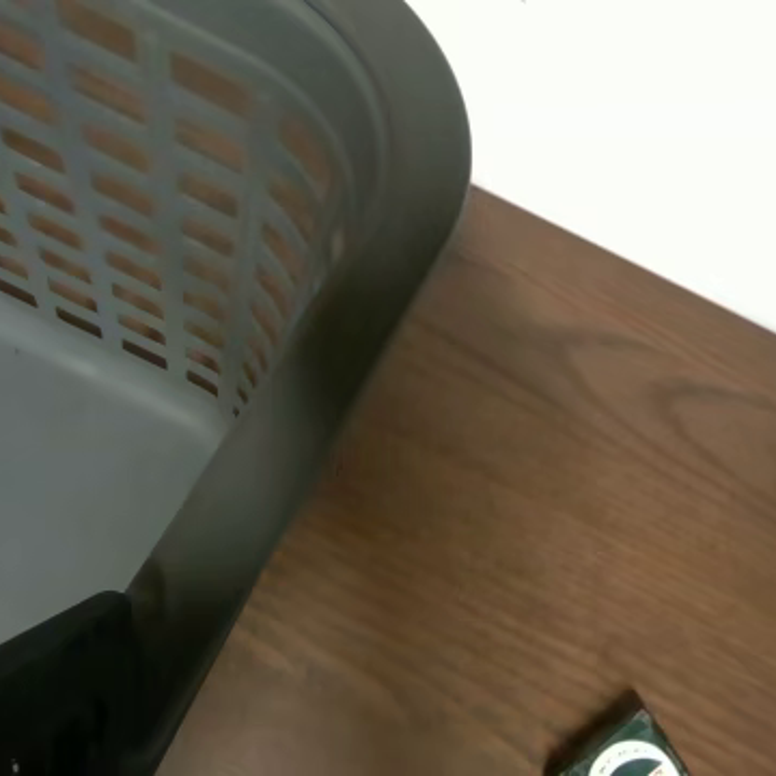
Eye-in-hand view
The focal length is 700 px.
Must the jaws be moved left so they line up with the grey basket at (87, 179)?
Yep

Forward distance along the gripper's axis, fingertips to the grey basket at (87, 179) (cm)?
Close to 19.1 cm.

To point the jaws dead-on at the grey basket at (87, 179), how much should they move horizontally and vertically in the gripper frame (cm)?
Move the gripper 13.8 cm left and 2.9 cm up.

